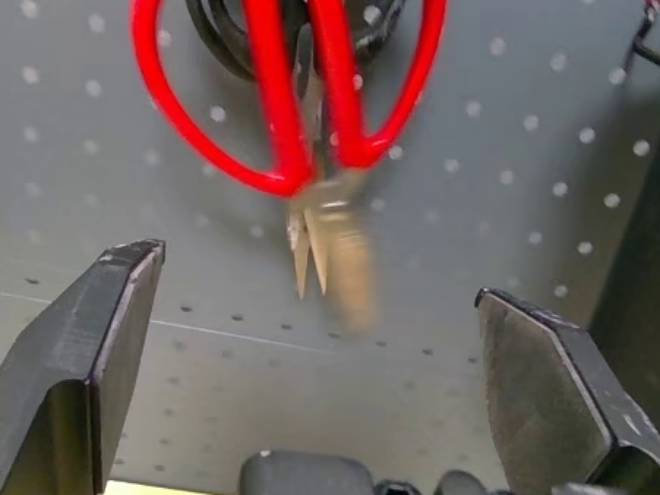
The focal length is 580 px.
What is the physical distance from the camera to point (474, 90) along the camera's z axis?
224mm

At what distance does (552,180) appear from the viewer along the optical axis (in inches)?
9.67

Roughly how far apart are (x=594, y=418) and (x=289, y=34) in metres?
0.138

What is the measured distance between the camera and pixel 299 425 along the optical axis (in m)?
0.314

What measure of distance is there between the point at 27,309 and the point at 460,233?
205 mm

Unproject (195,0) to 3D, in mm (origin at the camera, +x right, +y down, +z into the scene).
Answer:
(-42, -76, 177)

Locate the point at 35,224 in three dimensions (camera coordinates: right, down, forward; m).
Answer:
(-0.129, -0.010, 0.243)

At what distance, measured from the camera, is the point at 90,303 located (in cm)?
9.1

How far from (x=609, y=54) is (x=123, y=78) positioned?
0.593ft

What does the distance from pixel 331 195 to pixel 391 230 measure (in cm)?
3.3

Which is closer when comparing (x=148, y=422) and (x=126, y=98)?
(x=126, y=98)

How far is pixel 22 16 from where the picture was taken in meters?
0.200

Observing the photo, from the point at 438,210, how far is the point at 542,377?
155mm

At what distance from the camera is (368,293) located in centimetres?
27.0

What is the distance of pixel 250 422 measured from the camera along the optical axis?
311mm

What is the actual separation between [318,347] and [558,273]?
117 millimetres

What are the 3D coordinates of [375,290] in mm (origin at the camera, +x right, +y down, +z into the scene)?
(20, 20, 270)

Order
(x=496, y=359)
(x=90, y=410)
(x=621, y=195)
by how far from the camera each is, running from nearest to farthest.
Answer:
(x=90, y=410) < (x=496, y=359) < (x=621, y=195)

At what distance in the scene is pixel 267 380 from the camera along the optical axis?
296 mm

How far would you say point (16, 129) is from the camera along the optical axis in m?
0.221

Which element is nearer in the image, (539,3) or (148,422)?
(539,3)

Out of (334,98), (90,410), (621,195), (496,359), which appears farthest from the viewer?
(621,195)

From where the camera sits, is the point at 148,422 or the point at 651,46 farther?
the point at 148,422
